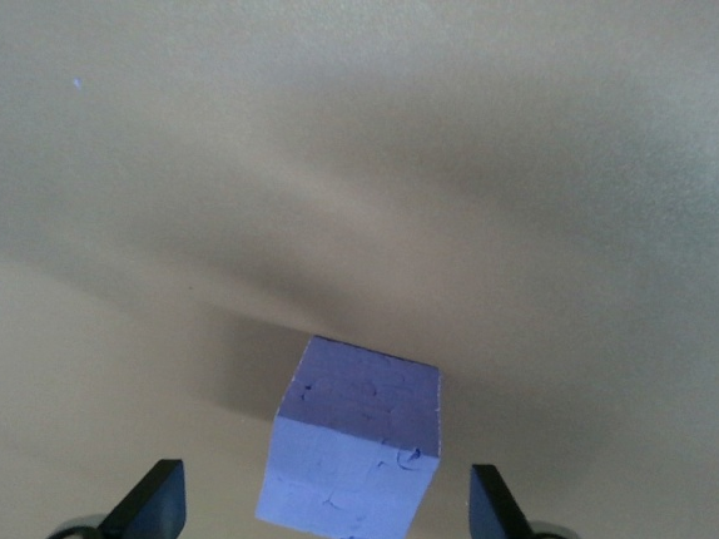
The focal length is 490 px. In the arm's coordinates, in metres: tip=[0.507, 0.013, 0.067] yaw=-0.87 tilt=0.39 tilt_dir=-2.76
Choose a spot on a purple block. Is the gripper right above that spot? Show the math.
Purple block: pixel (356, 438)
Spot straight below the gripper: (336, 453)
Error right in the image ≈ 0.008 m
Error up in the image ≈ 0.008 m
Image right, in the arm's axes = (cos(yaw), sin(yaw)) = (cos(-0.87), sin(-0.87)) = (0.645, -0.764)
Image up, in the arm's axes = (-sin(yaw), cos(yaw)) = (0.764, 0.645)
Move = error right × image right + error up × image up = 0.008 × (0.645, -0.764) + 0.008 × (0.764, 0.645) = (0.011, -0.001) m
New position = tip + move = (0.507, 0.013) + (0.011, -0.001) = (0.518, 0.012) m
Distance to move = √(0.011² + (-0.001)²) = 0.011 m
Lined up (within 0.02 m)? 0.011 < 0.02, so yes
